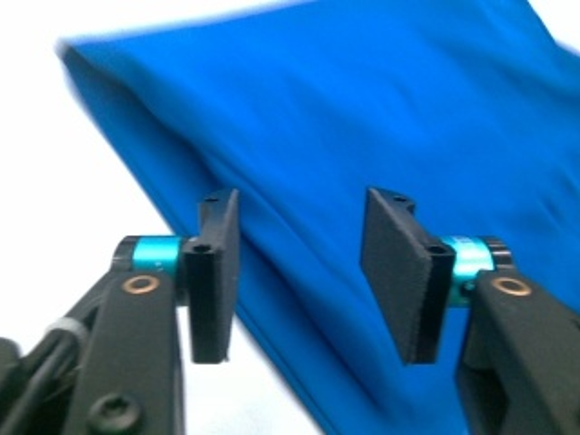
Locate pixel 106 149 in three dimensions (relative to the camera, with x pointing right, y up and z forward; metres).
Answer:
(-0.076, 0.028, 0.157)

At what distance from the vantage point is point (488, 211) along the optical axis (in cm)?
21.0

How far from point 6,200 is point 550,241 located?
0.839 ft

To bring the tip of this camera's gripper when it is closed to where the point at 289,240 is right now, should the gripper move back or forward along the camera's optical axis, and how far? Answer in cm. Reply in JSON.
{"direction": "forward", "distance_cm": 3.9}

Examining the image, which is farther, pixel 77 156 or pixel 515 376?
pixel 77 156

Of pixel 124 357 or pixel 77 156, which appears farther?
pixel 77 156

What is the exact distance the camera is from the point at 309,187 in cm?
17.1

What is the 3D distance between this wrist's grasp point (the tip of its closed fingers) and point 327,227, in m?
0.05

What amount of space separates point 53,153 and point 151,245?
9.8 cm

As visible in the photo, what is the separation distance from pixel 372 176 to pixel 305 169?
36 mm

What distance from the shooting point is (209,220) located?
0.292ft

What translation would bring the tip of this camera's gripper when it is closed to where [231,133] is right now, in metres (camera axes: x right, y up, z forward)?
(-0.028, 0.037, 0.052)

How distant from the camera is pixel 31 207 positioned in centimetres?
13.6

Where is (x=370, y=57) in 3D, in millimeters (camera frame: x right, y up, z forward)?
(47, 95, 235)

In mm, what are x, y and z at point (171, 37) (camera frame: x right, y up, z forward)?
(-58, 88, 188)

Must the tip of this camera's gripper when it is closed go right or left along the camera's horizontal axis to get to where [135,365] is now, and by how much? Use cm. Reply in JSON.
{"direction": "left", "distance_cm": 2.5}

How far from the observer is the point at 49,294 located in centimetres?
12.4

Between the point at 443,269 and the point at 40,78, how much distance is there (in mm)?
175

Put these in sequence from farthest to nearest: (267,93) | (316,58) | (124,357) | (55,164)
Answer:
(316,58) > (267,93) > (55,164) > (124,357)

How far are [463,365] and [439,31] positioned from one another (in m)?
0.25

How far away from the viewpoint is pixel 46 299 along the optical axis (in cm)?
12.3

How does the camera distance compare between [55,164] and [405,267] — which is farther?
[55,164]

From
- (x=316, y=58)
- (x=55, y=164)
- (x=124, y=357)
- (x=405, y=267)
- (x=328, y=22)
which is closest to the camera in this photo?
(x=124, y=357)

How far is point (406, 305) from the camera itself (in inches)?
3.34

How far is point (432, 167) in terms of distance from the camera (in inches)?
8.26

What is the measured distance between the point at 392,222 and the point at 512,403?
1.71 inches

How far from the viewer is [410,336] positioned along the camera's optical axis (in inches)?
3.27
